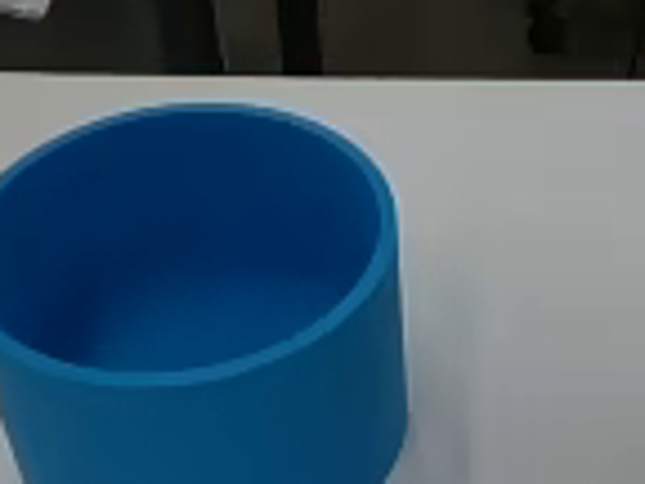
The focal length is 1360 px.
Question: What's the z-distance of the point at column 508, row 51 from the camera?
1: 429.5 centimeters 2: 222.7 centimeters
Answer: 2

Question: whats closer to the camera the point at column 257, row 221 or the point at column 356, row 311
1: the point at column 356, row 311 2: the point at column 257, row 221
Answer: 1

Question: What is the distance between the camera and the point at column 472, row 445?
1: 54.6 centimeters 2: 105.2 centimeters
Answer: 1

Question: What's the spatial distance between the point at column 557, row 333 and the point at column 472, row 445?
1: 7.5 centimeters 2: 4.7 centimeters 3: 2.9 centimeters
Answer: 1

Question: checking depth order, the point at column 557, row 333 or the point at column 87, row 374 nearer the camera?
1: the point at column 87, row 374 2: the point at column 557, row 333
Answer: 1

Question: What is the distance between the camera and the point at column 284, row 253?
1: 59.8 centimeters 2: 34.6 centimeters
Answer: 1

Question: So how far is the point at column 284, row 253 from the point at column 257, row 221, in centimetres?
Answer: 1.8 centimeters

